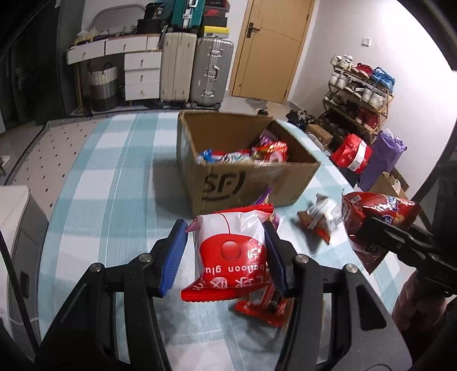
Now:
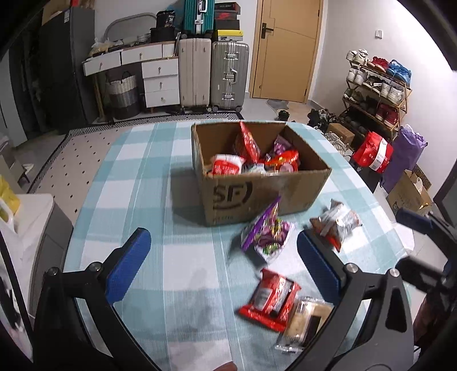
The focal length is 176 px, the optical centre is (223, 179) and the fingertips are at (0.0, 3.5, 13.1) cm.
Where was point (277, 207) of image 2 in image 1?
[268, 199]
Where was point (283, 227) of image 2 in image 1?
[274, 219]
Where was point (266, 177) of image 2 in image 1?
[259, 167]
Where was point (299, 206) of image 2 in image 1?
[286, 199]
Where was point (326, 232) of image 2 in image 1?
[314, 225]
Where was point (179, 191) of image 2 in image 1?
[162, 182]
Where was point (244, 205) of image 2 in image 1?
[234, 196]
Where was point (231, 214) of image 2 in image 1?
[219, 206]
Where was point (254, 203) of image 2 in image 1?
[243, 195]
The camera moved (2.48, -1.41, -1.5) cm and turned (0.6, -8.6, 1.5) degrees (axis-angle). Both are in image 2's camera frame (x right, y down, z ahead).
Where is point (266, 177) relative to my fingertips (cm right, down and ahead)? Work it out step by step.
Match in image 1: (259, 167)
Lens distortion: small
Without the rotation = (259, 167) rotated by (-0.6, 8.6, -1.5) degrees = (287, 167)
Parallax in x = 287 - 266 = 21 px
Pixels from centre = 287 - 223 = 64 px
Depth = (focal length * move right - pixels from centre * move ahead) / parallax = (176 * 2.48 - 64 * (-1.5)) / 21 = (436.48 - (-96)) / 21 = 532.48 / 21 = 25.4 cm
Right of the camera = (x - centre x) * depth / focal length = (266 - 223) * 25.4 / 176 = 6.2 cm
Down from the camera = (y - centre y) * depth / focal length = (177 - 179) * 25.4 / 176 = -0.3 cm
From the fingertips = (right, down, depth) - fingertips = (6.2, -0.3, 25.4) - (0.0, 3.5, 13.1) = (6.2, -3.8, 12.3) cm
If I closed now, would that point be between the fingertips? no
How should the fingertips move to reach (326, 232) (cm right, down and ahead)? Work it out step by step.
Match in image 1: (314, 225)
Lens distortion: too large to triangulate
Estimated depth ≈ 28.1 cm
Right of the camera ≈ 19.3 cm
Down from the camera ≈ 9.9 cm
From the fingertips = (right, down, depth) - fingertips = (19.3, 9.9, 28.1) - (0.0, 3.5, 13.1) = (19.3, 6.4, 15.0) cm
If I closed now, would that point be between the fingertips? no
